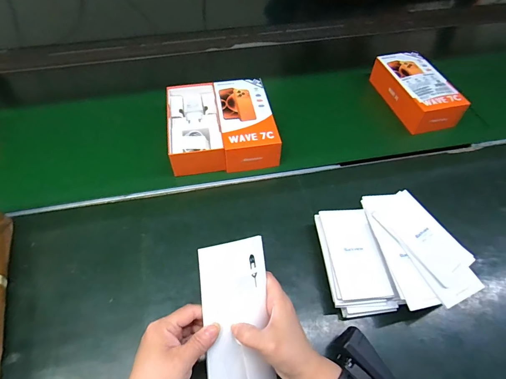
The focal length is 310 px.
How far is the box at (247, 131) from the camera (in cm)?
54.8
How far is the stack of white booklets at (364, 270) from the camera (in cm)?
41.2
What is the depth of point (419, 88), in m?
0.581
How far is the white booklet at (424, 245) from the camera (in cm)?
40.4
